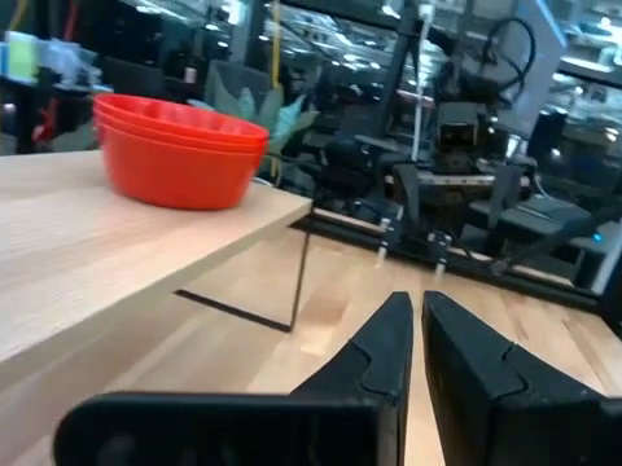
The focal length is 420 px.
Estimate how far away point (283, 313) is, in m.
0.47
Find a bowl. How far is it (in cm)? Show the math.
Pixel: (176, 176)
Edges: (104, 161), (249, 182)
Size in the image = √((249 − 104)² + (182 − 161)²) = 147 px
True size ≈ 9.9 cm
Distance from the camera = focal length × true size / size in the image = 420 × 9.9 / 147 = 28.3 cm
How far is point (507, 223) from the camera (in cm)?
106.2
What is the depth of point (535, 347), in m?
0.56
